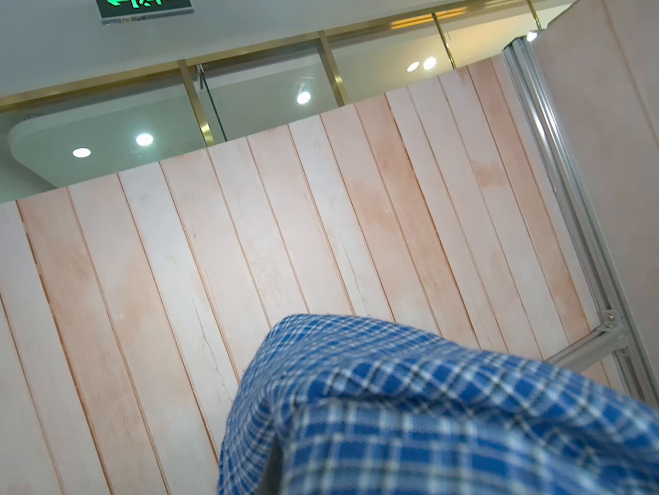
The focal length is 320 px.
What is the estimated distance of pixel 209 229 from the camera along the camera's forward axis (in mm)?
512

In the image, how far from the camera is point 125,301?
45.6 cm

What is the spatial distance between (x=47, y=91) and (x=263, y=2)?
4.149 ft

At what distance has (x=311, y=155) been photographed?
57.7 cm

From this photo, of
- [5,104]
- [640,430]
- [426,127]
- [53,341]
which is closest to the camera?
[640,430]

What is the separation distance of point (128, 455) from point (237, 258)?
1.001 feet

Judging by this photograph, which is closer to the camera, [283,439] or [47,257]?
[283,439]

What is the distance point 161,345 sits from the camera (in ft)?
1.522

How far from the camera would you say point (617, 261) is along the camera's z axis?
67.1 centimetres

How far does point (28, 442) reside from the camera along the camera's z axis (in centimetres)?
39.0

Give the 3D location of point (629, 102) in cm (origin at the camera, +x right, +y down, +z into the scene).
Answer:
(49.0, -22.3, 58.7)

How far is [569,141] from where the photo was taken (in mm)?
678

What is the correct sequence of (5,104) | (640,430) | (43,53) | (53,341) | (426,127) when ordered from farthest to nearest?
(5,104) → (43,53) → (426,127) → (53,341) → (640,430)

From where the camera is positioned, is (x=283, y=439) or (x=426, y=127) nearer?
(x=283, y=439)

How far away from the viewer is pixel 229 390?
0.485 metres

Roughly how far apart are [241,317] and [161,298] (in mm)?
125

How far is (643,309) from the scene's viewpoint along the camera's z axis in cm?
65.6

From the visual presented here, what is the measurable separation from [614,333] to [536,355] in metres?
0.147

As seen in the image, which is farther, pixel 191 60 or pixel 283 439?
pixel 191 60

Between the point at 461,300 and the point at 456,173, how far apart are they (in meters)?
0.226

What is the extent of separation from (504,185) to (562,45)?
246 millimetres

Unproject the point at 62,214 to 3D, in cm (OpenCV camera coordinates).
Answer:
(-39.8, -4.6, 44.5)

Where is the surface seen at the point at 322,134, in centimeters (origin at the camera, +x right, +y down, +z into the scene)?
(-1.6, -18.9, 58.6)
